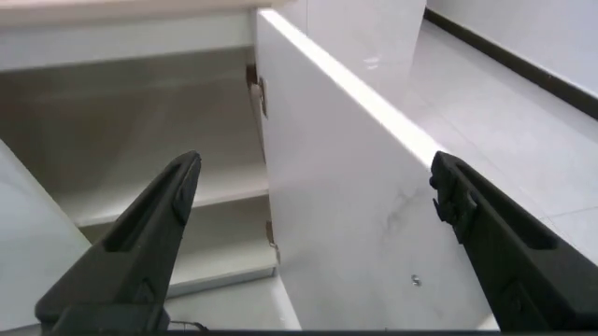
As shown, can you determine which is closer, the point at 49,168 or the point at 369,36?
the point at 49,168

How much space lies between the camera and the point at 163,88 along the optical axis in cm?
79.1

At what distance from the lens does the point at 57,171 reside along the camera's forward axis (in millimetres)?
610

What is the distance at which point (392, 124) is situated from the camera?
0.16 metres

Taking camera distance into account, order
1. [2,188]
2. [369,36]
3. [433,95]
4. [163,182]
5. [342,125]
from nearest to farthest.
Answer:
[163,182], [342,125], [2,188], [369,36], [433,95]

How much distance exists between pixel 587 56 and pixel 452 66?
52.8 cm

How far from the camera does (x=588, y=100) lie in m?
1.33

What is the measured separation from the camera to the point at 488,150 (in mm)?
1181

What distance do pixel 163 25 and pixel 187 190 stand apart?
1.054 feet

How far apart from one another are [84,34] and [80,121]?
46.9 cm

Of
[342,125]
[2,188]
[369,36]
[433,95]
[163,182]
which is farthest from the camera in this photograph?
[433,95]

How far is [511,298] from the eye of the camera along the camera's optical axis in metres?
0.08

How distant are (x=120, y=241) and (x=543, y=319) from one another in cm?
10.3

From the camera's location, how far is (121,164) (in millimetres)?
609

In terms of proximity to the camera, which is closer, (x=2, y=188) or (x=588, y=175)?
(x=2, y=188)

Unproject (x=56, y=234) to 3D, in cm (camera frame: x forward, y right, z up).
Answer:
(56.0, -44.9, -12.6)

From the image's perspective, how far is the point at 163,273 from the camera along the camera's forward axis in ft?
0.28

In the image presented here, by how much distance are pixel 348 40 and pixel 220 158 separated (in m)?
0.65

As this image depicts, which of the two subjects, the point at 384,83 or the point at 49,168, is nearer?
the point at 49,168

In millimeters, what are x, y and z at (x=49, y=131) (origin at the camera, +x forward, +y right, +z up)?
(703, -579, 86)

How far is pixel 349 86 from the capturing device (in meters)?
0.20

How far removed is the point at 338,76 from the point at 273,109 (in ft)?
0.60

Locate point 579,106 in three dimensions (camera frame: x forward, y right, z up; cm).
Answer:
(136.8, 130.4, 28.0)
